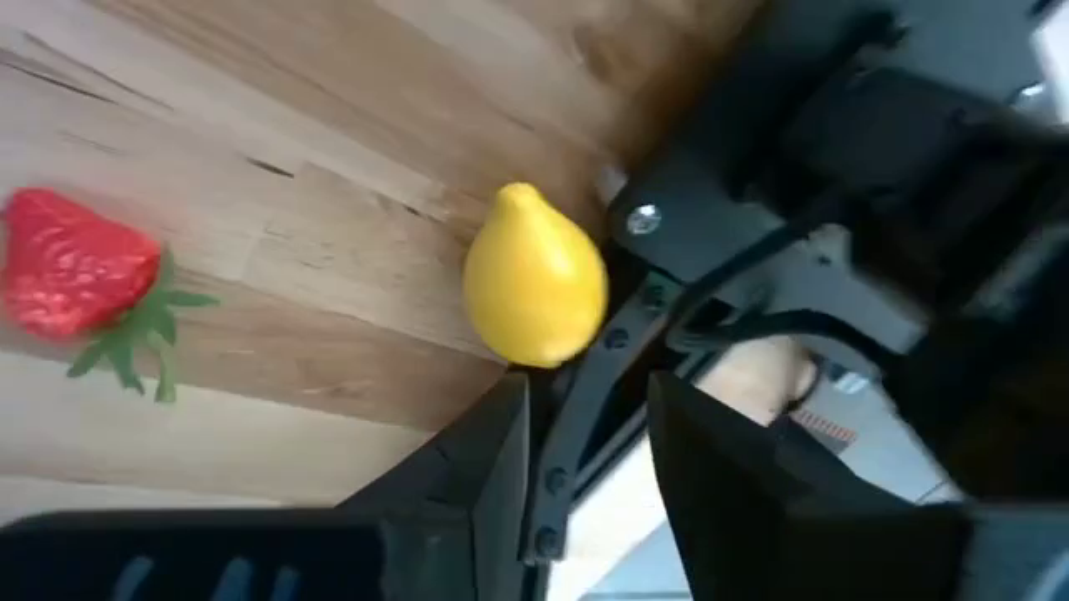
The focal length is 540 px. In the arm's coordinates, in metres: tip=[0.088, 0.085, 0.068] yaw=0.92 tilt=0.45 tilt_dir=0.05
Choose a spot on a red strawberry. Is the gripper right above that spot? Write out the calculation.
Red strawberry: pixel (75, 269)
Going straight down, the gripper lands at: (521, 243)
Error right in the picture ≈ -0.112 m
Error up in the picture ≈ 0.005 m (measured parallel to the ground, though from here the point appears below the landing spot)
Picture right, in the arm's axes = (cos(yaw), sin(yaw)) = (cos(0.92), sin(0.92)) = (0.606, 0.796)
Picture up, in the arm's axes = (-sin(yaw), cos(yaw)) = (-0.796, 0.606)
Move = error right * picture right + error up * picture up = -0.112 * (0.606, 0.796) + 0.005 * (-0.796, 0.606) = (-0.072, -0.086) m
Target = tip + move = (0.088, 0.085) + (-0.072, -0.086) = (0.016, -0.001) m
Distance to move = sqrt((-0.072)^2 + (-0.086)^2) = 0.112 m
Lined up (within 0.02 m)? 0.112 >= 0.02, so no
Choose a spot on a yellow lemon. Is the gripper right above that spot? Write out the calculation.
Yellow lemon: pixel (535, 296)
Going straight down, the gripper lands at: (521, 243)
Error right in the picture ≈ 0.002 m
Error up in the picture ≈ -0.015 m
Picture right, in the arm's axes = (cos(yaw), sin(yaw)) = (cos(0.92), sin(0.92)) = (0.606, 0.796)
Picture up, in the arm's axes = (-sin(yaw), cos(yaw)) = (-0.796, 0.606)
Move = error right * picture right + error up * picture up = 0.002 * (0.606, 0.796) + (-0.015) * (-0.796, 0.606) = (0.013, -0.007) m
Target = tip + move = (0.088, 0.085) + (0.013, -0.007) = (0.101, 0.078) m
Distance to move = sqrt(0.013^2 + (-0.007)^2) = 0.015 m
Lined up (within 0.02 m)? 0.015 < 0.02, so yes
